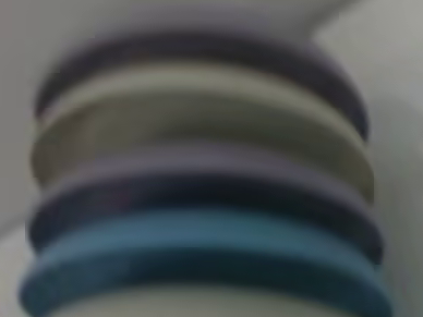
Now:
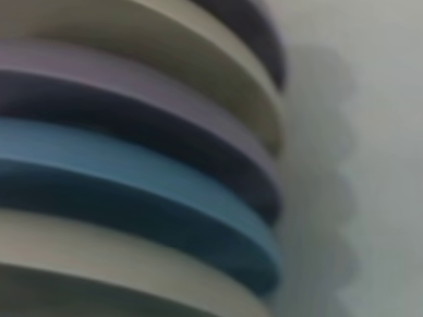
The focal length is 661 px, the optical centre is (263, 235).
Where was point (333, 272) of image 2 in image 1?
out of view
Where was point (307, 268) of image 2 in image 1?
[412, 299]
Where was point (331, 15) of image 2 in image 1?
[398, 68]
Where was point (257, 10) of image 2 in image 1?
[338, 77]
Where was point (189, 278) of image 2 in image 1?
[319, 315]
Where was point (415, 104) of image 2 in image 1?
out of view
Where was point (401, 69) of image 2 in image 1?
out of view
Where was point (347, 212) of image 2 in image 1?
out of view
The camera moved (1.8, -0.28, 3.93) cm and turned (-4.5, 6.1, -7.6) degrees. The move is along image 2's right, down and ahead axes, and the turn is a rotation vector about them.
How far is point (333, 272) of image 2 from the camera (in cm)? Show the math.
Match in image 1: out of view, so can't triangulate
Depth by eye ≈ 36.9 cm
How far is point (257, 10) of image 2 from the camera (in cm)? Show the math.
Match in image 1: (338, 77)
Lens distortion: small
With the camera's turn undone = (338, 77) rotated by (4.5, -6.1, 7.6) degrees = (292, 29)
Parallax in x = 292 - 257 = 35 px
Pixels from centre = 292 - 263 = 29 px
Depth = (focal length · move right - pixels from centre · move ahead) / parallax = (661 · 1.8 - 29 · 3.93) / 35 = (1189.8 - 113.97) / 35 = 1075.83 / 35 = 30.7 cm
